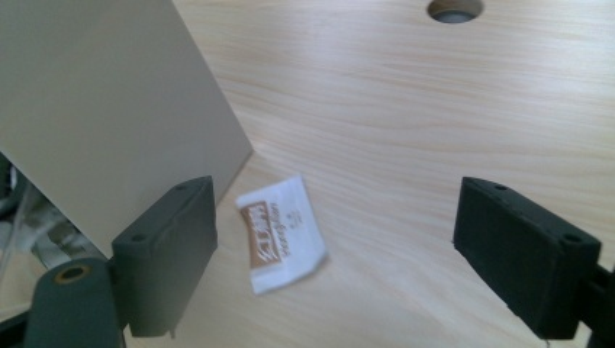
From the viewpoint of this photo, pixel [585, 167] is 19.1 centimeters away.
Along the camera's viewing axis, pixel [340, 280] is 18.4 centimeters out.
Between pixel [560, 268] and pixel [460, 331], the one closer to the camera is pixel [560, 268].
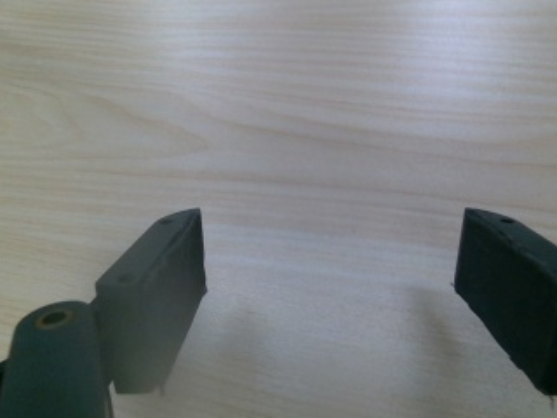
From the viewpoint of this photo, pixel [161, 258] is 7.5 centimeters away.
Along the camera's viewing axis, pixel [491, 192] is 13.8 centimeters out.
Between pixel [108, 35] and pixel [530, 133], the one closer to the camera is pixel [530, 133].
